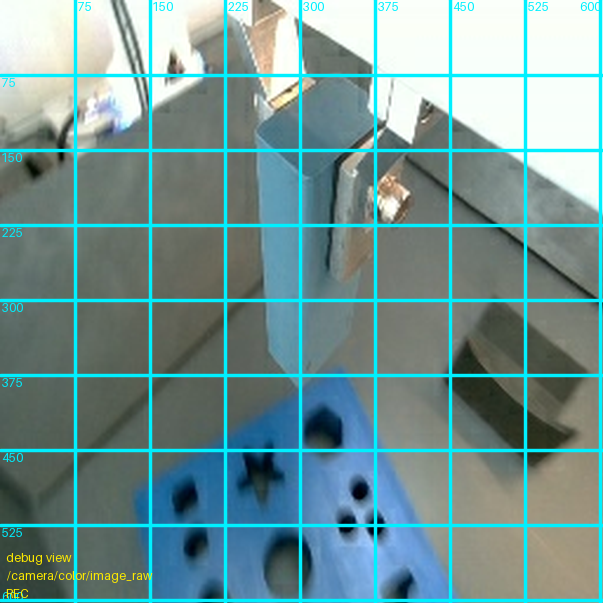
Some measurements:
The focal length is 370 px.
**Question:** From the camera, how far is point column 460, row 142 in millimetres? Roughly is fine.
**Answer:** Point column 460, row 142 is at a depth of 599 mm.

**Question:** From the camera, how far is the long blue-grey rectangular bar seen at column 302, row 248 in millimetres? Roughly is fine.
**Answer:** The camera's distance to the long blue-grey rectangular bar seen at column 302, row 248 comes out to 130 mm.

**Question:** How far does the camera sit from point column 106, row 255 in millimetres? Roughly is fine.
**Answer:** From the viewpoint of this photo, point column 106, row 255 is 390 mm away.

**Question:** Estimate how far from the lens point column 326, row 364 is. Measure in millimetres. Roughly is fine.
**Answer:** Measured from the camera, point column 326, row 364 is 464 mm away.

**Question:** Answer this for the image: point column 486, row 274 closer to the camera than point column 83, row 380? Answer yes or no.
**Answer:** No.

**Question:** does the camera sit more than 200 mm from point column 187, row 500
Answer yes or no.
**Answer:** Yes.

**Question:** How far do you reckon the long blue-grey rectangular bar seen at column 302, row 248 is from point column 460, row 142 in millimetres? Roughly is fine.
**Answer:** The vector from the long blue-grey rectangular bar seen at column 302, row 248 to point column 460, row 142 has a length of 571 mm.

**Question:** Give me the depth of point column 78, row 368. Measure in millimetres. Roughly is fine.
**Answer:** Looking through the camera, point column 78, row 368 is about 387 mm away.

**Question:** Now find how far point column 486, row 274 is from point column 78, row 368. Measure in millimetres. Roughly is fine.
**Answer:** The 3D distance between point column 78, row 368 and point column 486, row 274 comes to 535 mm.

